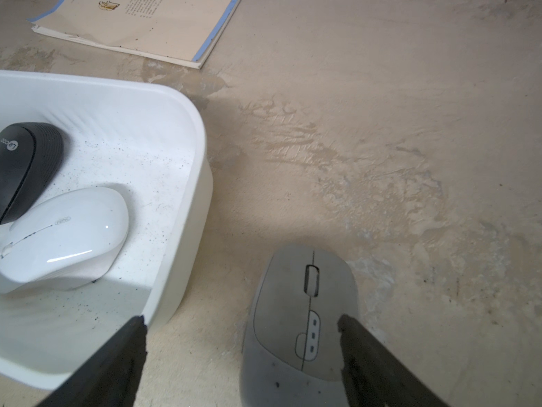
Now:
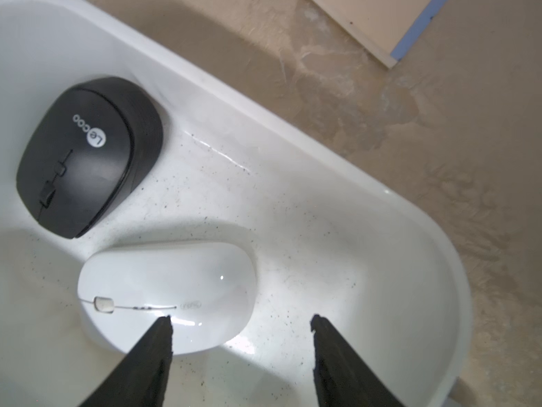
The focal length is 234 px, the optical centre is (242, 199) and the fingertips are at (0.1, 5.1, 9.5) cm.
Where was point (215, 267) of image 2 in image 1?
[87, 197]
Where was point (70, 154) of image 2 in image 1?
out of view
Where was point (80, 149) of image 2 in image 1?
[2, 155]
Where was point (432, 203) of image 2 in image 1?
[251, 124]
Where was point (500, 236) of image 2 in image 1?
[307, 126]
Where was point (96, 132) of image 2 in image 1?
[12, 142]
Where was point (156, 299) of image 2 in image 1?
[39, 226]
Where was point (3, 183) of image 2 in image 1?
out of view
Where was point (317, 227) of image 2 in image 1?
[174, 165]
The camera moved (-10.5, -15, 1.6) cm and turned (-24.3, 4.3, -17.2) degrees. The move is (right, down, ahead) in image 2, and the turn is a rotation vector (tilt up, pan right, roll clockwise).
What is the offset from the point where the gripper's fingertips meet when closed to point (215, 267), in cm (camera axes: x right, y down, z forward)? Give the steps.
In image 1: (87, 197)
Lens distortion: small
Corrected for the turn = (87, 197) rotated by (24.3, -4.3, 17.2) degrees = (59, 26)
Disparity in y = 26 - 267 = -241 px
Pixels from centre = 26 - 199 = -173 px
Depth = (focal length * move down - pixels from centre * move ahead) / disparity = (234 * (-15) - (-173) * 1.6) / (-241) = (-3510 - (-276.8)) / (-241) = -3233.2 / (-241) = 13.4 cm
Right of the camera: about -1.6 cm
Down from the camera: about 3.6 cm
Offset = (right, down, depth) - fingertips = (-1.6, 3.6, 13.4) - (0.1, 5.1, 9.5) = (-1.7, -1.5, 3.9) cm
Is that point where the fingertips would close? no
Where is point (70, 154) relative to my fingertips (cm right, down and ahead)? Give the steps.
In image 1: out of view, so can't triangulate
Depth by eye: about 13.0 cm
Right of the camera: about -9.6 cm
Down from the camera: about -2.3 cm
Offset = (right, down, depth) - fingertips = (-9.6, -2.3, 13.0) - (0.1, 5.1, 9.5) = (-9.7, -7.4, 3.5) cm
Is that point where the fingertips would close? no
